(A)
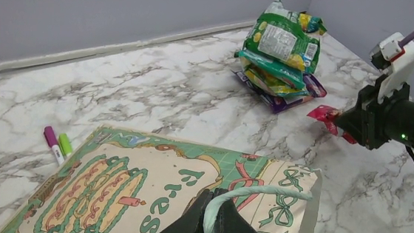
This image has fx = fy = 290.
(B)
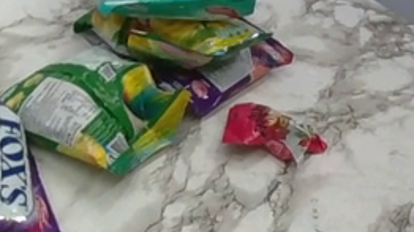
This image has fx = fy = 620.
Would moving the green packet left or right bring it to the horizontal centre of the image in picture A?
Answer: left
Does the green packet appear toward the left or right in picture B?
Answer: left
